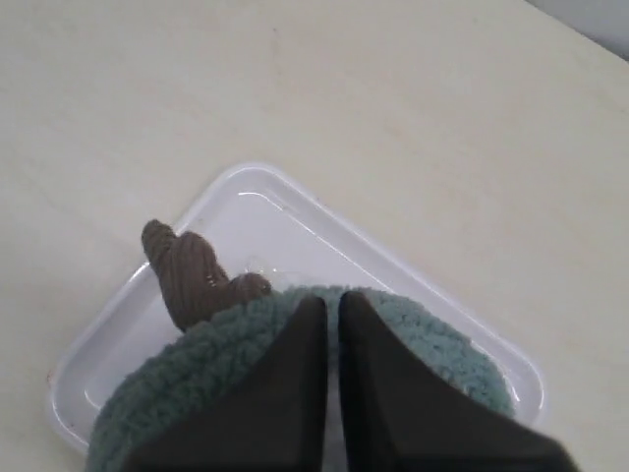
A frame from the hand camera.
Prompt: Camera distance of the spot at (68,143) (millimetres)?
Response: about 312 mm

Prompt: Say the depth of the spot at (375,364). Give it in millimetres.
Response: about 82 mm

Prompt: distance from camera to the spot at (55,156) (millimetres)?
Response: about 308 mm

